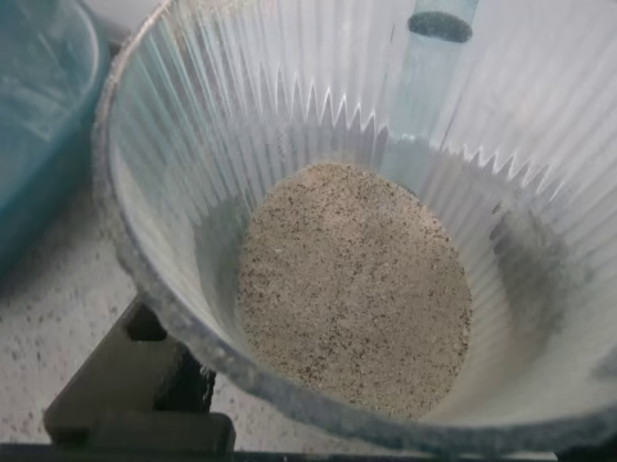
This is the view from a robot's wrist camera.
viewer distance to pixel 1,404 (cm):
20.6
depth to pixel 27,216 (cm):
18.5
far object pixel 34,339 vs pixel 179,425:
pixel 34,339
